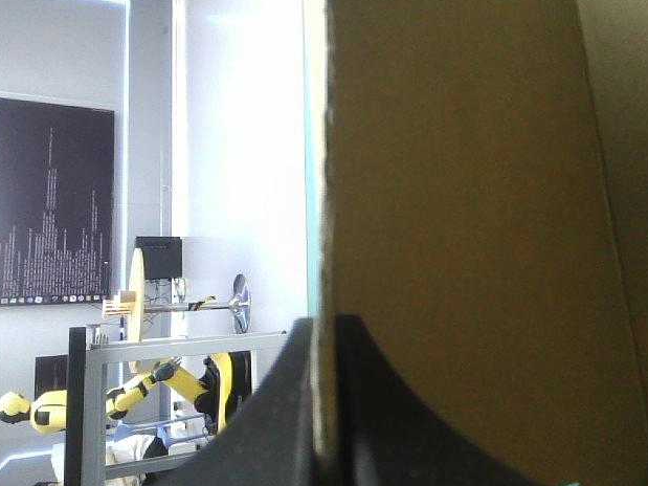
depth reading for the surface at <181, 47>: 5.16 m
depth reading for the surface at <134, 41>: 5.20 m
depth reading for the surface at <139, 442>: 3.69 m
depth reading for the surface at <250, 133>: 3.51 m
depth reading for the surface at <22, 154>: 4.81 m
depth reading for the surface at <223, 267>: 4.03 m
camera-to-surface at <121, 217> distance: 5.11 m
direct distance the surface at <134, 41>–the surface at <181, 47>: 0.49 m
